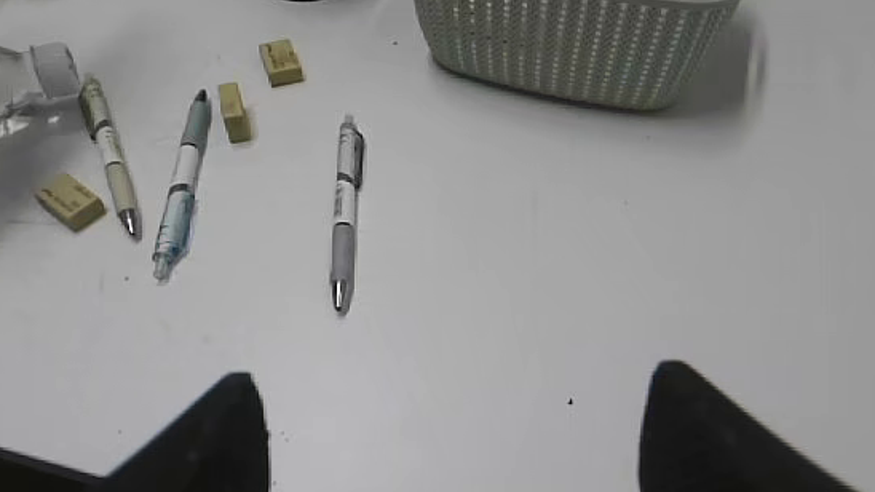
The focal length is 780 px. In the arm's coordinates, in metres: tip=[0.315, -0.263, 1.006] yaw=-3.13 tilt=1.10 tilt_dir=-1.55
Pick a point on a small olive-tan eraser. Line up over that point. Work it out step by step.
Small olive-tan eraser: pixel (74, 205)
Where the gripper would land: below the image
Gap right in the image ≈ -0.208 m
Gap up in the image ≈ 0.240 m
Image right, in the arm's axes = (cos(yaw), sin(yaw)) = (cos(-3.13), sin(-3.13)) = (-1.000, -0.012)
Image up, in the arm's axes = (-sin(yaw), cos(yaw)) = (0.012, -1.000)
Move = gap right × image right + gap up × image up = -0.208 × (-1.000, -0.012) + 0.240 × (0.012, -1.000) = (0.211, -0.238) m
Goal = tip + move = (0.315, -0.263) + (0.211, -0.238) = (0.526, -0.501) m
Distance to move = √(0.211² + (-0.238)²) = 0.318 m
Lined up before the move (within 0.02 m)? 0.318 ≥ 0.02, so no
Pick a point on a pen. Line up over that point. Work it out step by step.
Pen: pixel (178, 218)
Where the gripper would land: below the image
Gap right in the image ≈ -0.154 m
Gap up in the image ≈ 0.238 m
Image right, in the arm's axes = (cos(yaw), sin(yaw)) = (cos(-3.13), sin(-3.13)) = (-1.000, -0.012)
Image up, in the arm's axes = (-sin(yaw), cos(yaw)) = (0.012, -1.000)
Move = gap right × image right + gap up × image up = -0.154 × (-1.000, -0.012) + 0.238 × (0.012, -1.000) = (0.157, -0.236) m
Goal = tip + move = (0.315, -0.263) + (0.157, -0.236) = (0.472, -0.499) m
Distance to move = √(0.157² + (-0.236)²) = 0.283 m
Lined up before the move (within 0.02 m)? 0.283 ≥ 0.02, so no
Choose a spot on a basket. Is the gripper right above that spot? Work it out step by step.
Basket: pixel (599, 5)
Where the gripper would land: below the image
Gap right in the image ≈ 0.082 m
Gap up in the image ≈ 0.324 m
Image right, in the arm's axes = (cos(yaw), sin(yaw)) = (cos(-3.13), sin(-3.13)) = (-1.000, -0.012)
Image up, in the arm's axes = (-sin(yaw), cos(yaw)) = (0.012, -1.000)
Move = gap right × image right + gap up × image up = 0.082 × (-1.000, -0.012) + 0.324 × (0.012, -1.000) = (-0.078, -0.325) m
Goal = tip + move = (0.315, -0.263) + (-0.078, -0.325) = (0.237, -0.588) m
Distance to move = √((-0.078)² + (-0.325)²) = 0.334 m
Lined up (within 0.02 m)? 0.334 ≥ 0.02, so no
